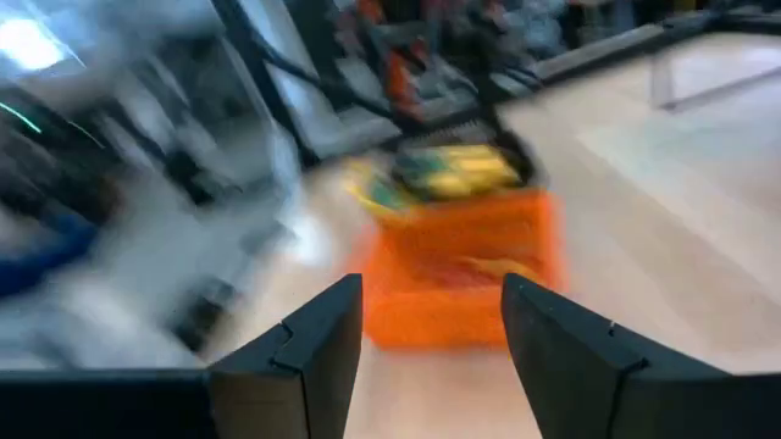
the orange tray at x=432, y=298 ahead of fingertips along the gripper's pointing direction: 133 mm
lateral move to align with the orange tray: Right: 16 mm
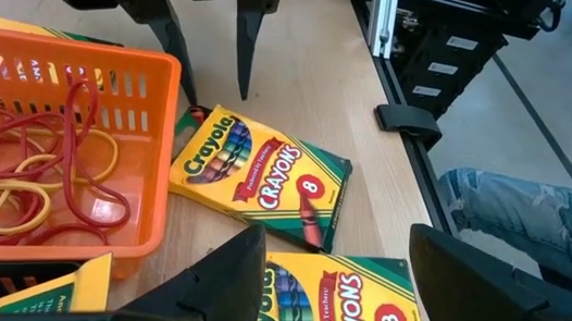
the crayon box at x=269, y=180 ahead of fingertips along the gripper's pointing direction: 106 mm
lateral move to align with the orange tray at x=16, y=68: Left: 152 mm
